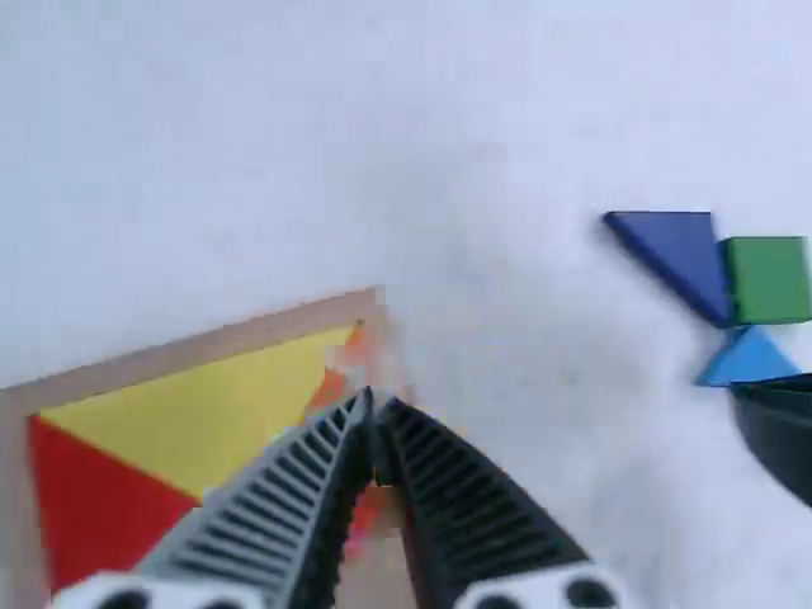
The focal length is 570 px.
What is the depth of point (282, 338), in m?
0.185
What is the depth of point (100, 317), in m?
0.187
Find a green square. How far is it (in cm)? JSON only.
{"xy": [768, 273], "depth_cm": 22.4}
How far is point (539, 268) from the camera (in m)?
0.218
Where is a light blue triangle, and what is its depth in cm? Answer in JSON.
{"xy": [751, 355], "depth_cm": 21.6}
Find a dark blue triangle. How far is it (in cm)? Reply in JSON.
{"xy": [673, 241], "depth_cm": 22.2}
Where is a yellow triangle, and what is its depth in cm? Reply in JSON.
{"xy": [190, 425], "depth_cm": 17.3}
